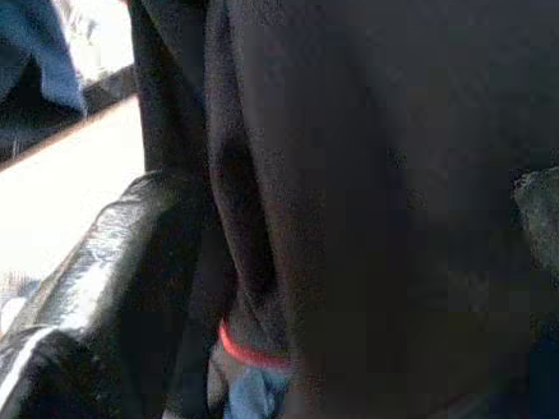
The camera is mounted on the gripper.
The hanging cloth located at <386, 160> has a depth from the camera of 10 cm.
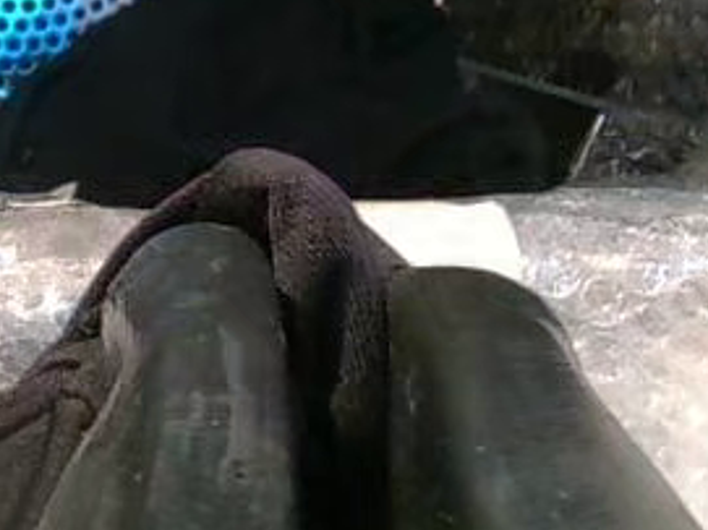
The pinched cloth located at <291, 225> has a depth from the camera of 9 cm.
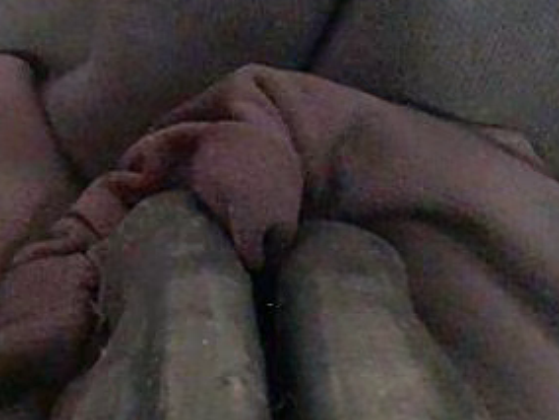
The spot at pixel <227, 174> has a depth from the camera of 9 cm.
